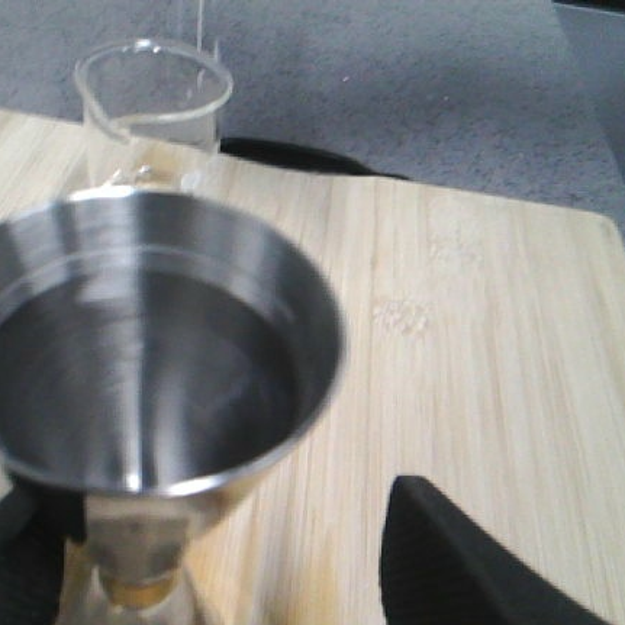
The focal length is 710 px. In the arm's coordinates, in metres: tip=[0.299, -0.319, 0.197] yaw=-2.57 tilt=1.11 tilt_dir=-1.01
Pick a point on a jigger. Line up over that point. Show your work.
Jigger: at (134, 347)
Spot straight below the gripper: (227, 522)
Error right in the image ~ -0.016 m
Error up in the image ~ 0.014 m
Image right, in the arm's axes = (cos(yaw), sin(yaw)) = (cos(-2.57), sin(-2.57)) = (-0.841, -0.541)
Image up, in the arm's axes = (-sin(yaw), cos(yaw)) = (0.541, -0.841)
Move = error right * image right + error up * image up = -0.016 * (-0.841, -0.541) + 0.014 * (0.541, -0.841) = (0.021, -0.003) m
Target = tip + move = (0.299, -0.319) + (0.021, -0.003) = (0.320, -0.322) m
Length of the move = sqrt(0.021**2 + (-0.003)**2) = 0.021 m
Lined up before the move (within 0.02 m)? 0.021 >= 0.02, so no
